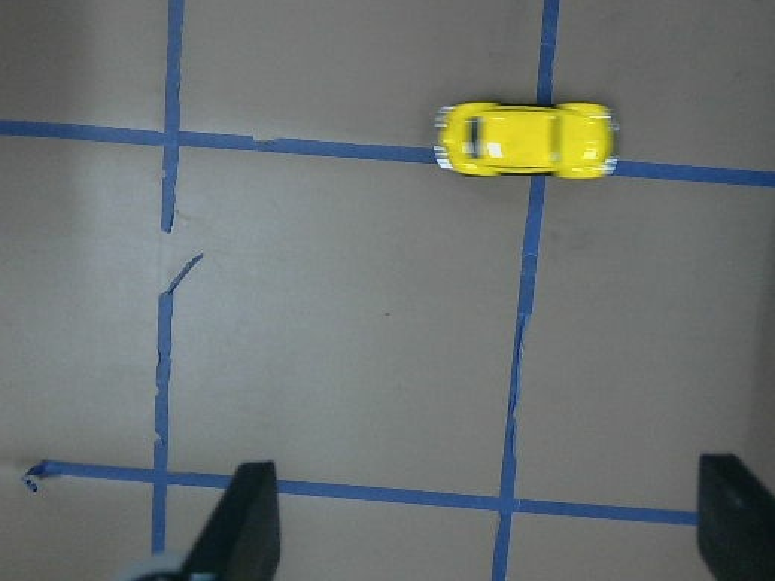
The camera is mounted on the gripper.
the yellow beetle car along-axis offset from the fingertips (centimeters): 28.6
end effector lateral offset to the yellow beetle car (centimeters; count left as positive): -2.1
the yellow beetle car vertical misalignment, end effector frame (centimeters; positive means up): +8.6
